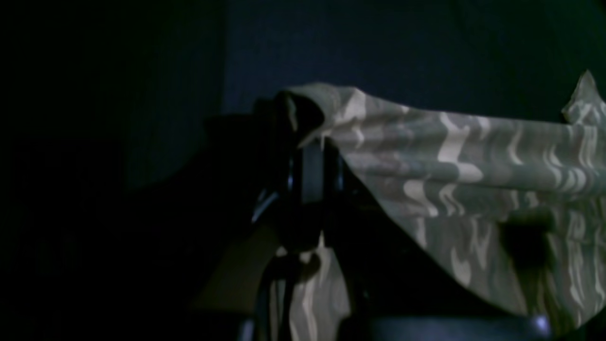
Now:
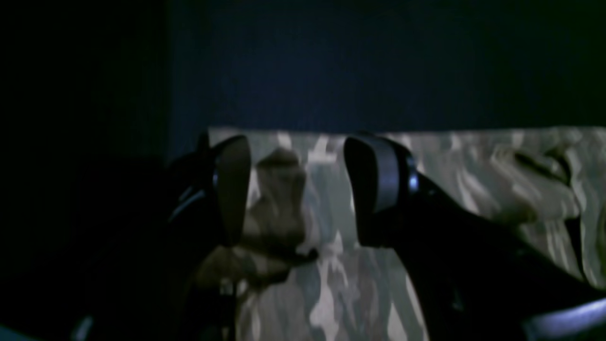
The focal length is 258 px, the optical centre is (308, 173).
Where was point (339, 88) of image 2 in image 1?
[408, 90]
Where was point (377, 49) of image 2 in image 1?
[442, 59]
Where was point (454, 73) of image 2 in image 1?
[506, 97]
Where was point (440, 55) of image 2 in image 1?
[495, 77]
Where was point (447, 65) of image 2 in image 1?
[501, 88]
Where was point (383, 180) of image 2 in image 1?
moved
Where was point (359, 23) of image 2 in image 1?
[428, 31]
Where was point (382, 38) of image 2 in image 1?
[447, 49]
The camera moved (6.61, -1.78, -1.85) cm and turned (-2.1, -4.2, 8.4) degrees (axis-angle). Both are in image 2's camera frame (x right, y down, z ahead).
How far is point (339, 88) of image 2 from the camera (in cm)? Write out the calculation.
In image 1: (408, 90)
Lens distortion: small
With the camera's turn undone = (408, 90) rotated by (2.1, 4.2, -8.4) degrees = (417, 61)
Disparity in x = 417 − 339 = 78 px
Pixels from centre = 417 − 308 = 109 px
Depth = (focal length × move right − pixels from centre × move ahead) ÷ disparity = (258 × 6.61 − 109 × (-1.85)) ÷ 78 = (1705.38 − (-201.65)) ÷ 78 = 1907.03 ÷ 78 = 24.4 cm
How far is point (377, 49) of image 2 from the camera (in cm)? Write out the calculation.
In image 1: (442, 59)
Lens distortion: small
With the camera's turn undone = (442, 59) rotated by (2.1, 4.2, -8.4) degrees = (450, 22)
Disparity in x = 450 − 377 = 73 px
Pixels from centre = 450 − 308 = 142 px
Depth = (focal length × move right − pixels from centre × move ahead) ÷ disparity = (258 × 6.61 − 142 × (-1.85)) ÷ 73 = (1705.38 − (-262.7)) ÷ 73 = 1968.08 ÷ 73 = 27.0 cm
